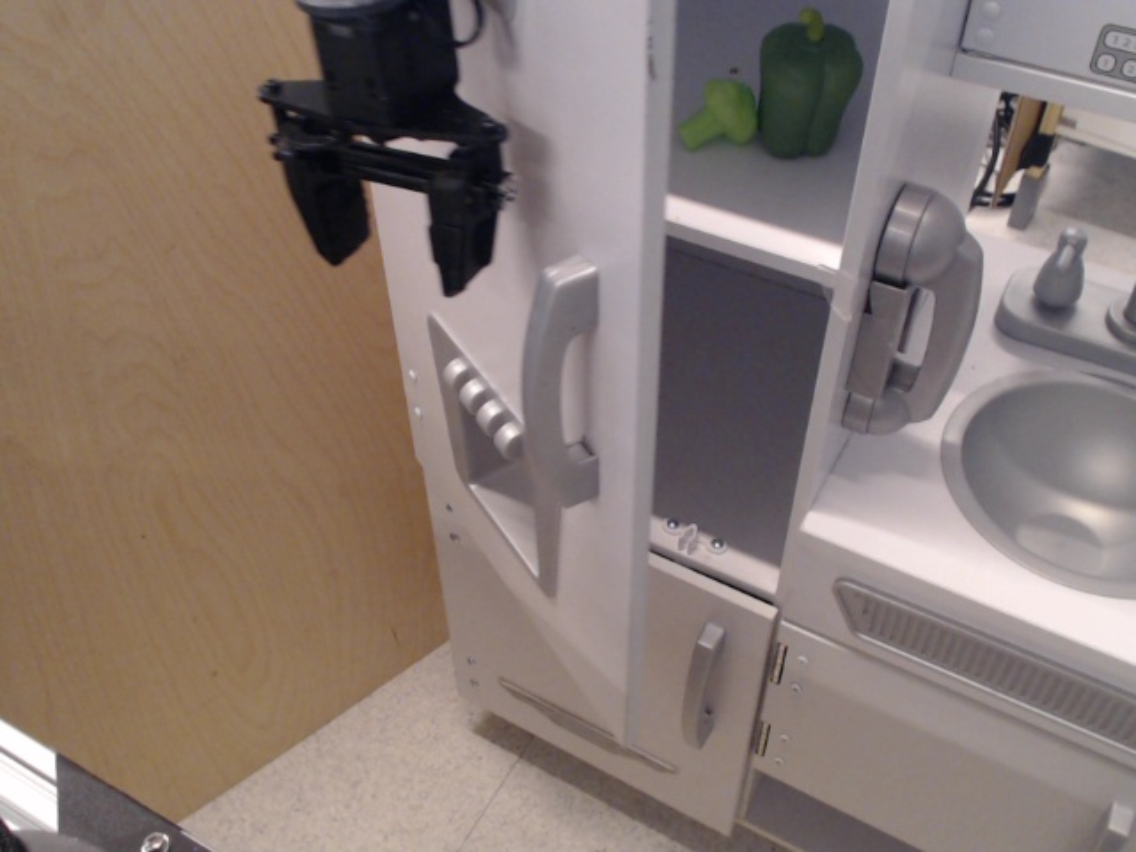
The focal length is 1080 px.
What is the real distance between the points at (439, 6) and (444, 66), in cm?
2.1
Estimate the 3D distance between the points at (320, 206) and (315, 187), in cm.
0.9
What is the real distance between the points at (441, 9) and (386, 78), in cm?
3.8
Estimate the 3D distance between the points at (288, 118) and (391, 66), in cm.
6.5
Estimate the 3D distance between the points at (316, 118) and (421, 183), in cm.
4.4
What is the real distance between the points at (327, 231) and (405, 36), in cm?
9.0
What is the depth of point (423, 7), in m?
0.371
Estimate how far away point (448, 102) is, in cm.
38.7
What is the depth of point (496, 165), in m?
0.378
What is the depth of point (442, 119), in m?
0.378
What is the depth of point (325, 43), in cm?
36.4
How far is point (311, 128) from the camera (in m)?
0.405
